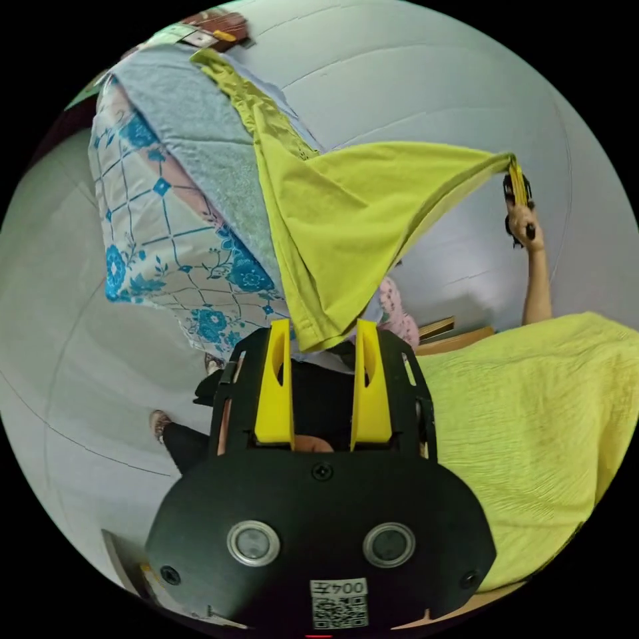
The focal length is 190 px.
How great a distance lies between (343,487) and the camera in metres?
0.042

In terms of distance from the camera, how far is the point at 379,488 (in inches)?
1.63

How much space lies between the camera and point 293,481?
1.70 inches

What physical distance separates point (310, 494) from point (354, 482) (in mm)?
13

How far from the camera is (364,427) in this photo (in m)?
0.064

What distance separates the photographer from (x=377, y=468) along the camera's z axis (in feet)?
0.152

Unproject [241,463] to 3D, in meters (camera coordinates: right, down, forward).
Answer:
(-0.026, 0.043, 0.046)

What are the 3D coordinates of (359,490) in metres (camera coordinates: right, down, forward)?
(0.011, 0.048, 0.041)

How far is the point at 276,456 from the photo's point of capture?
4.9 centimetres

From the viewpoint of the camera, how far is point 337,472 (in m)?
0.046

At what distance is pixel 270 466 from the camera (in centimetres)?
4.7

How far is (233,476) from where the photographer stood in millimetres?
42

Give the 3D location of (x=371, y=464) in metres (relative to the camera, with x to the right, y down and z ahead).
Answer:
(0.015, 0.043, 0.048)
